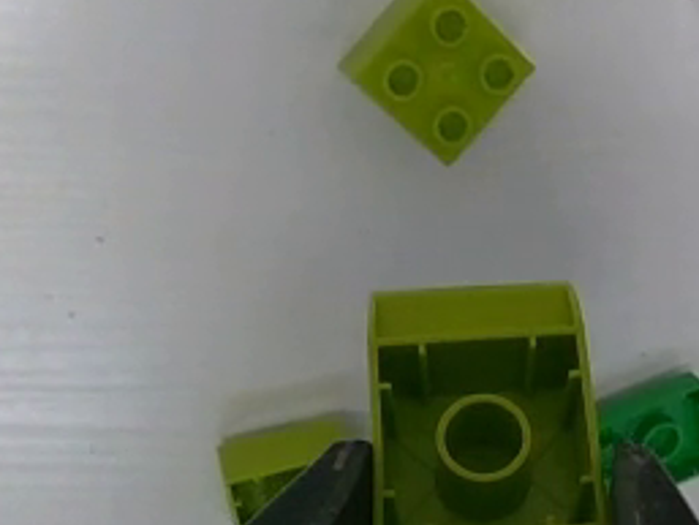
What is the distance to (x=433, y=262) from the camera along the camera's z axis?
284 mm

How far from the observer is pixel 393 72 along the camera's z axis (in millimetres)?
243

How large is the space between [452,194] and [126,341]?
90 millimetres

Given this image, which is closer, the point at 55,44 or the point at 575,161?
the point at 55,44

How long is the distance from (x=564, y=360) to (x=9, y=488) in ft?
0.578

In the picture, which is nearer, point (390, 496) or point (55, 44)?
point (390, 496)

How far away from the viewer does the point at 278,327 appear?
28.1 centimetres

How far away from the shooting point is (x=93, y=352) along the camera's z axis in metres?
0.273

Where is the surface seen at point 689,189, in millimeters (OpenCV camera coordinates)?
(95, -21, 292)

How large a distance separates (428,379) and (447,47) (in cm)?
10.7

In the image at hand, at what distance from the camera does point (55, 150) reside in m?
0.257

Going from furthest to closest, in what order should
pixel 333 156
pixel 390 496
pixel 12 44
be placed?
pixel 333 156 > pixel 12 44 > pixel 390 496

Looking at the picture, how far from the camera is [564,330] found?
15.2 cm

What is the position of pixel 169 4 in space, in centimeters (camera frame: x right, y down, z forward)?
(-3.9, -5.7, 25.1)

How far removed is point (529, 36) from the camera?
270mm

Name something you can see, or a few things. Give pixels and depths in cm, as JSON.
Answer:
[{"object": "lime brick", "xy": [482, 422], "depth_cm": 15.5}, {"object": "loose lime square", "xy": [441, 63], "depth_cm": 24.7}]

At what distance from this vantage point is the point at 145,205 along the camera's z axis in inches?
10.41

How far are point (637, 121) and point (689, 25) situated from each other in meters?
0.028
